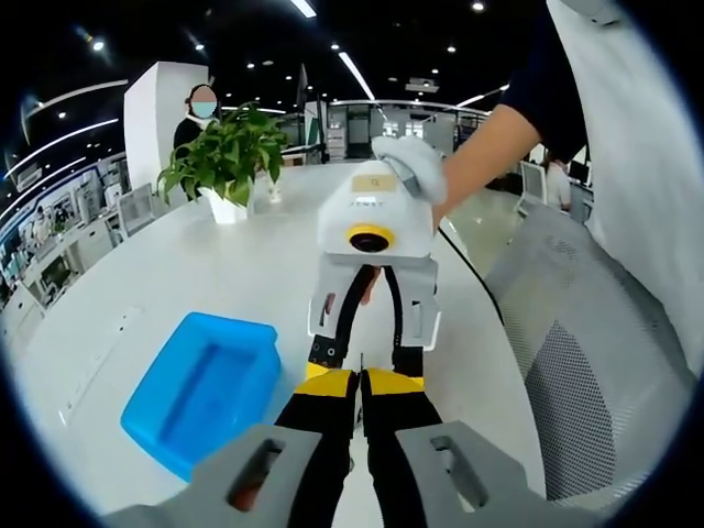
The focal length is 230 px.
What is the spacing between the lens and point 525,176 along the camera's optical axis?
172.7 cm

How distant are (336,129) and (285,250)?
599.6 cm

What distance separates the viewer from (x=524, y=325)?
250 mm

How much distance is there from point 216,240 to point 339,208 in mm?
525

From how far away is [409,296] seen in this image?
0.163m

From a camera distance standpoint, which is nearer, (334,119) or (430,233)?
(430,233)

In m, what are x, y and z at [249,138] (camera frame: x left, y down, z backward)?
(0.271, -0.321, -0.478)

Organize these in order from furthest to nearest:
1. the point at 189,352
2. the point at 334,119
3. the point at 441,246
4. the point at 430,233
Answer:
1. the point at 334,119
2. the point at 441,246
3. the point at 189,352
4. the point at 430,233

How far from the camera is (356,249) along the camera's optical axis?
139 mm

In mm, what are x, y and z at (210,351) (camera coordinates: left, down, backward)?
(177, 104, -227)

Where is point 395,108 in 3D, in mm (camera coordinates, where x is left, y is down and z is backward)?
(-981, -3985, -4880)

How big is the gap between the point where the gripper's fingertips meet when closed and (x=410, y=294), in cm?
7.0

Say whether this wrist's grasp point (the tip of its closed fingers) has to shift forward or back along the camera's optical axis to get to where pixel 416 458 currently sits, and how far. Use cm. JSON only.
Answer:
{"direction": "back", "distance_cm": 7.3}

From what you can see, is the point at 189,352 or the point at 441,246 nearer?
the point at 189,352

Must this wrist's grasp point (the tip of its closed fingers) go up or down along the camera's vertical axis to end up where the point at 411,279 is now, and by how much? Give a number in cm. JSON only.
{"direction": "up", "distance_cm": 4.8}

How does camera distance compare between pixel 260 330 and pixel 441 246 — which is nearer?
pixel 260 330

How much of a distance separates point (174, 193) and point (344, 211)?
3.057 meters

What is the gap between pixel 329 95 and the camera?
14.961 ft

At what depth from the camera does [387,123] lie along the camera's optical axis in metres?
5.082

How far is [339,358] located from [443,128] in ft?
21.036

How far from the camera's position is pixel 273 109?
4.380 meters

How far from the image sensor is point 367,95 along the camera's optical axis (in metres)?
4.646

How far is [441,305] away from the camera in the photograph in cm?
30.4

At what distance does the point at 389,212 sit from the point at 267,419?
203 millimetres

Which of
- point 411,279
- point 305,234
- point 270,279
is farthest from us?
point 305,234

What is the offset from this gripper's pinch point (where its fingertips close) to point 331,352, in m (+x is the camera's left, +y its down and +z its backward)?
(0.022, 0.004, -0.044)

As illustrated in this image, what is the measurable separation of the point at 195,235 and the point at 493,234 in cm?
301.8
